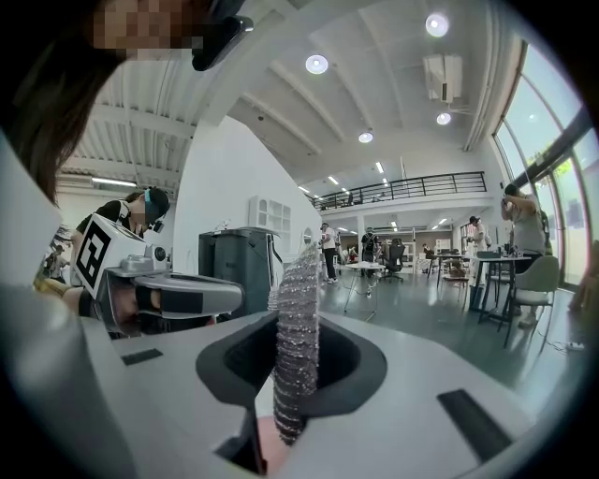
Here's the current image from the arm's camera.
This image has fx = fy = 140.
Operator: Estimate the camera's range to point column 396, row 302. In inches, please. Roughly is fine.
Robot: 75 in
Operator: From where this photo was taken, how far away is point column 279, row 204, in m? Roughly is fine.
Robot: 2.94 m
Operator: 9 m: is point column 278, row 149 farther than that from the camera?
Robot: no
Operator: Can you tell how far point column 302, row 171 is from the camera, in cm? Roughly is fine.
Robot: 668 cm
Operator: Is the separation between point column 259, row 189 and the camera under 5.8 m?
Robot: yes
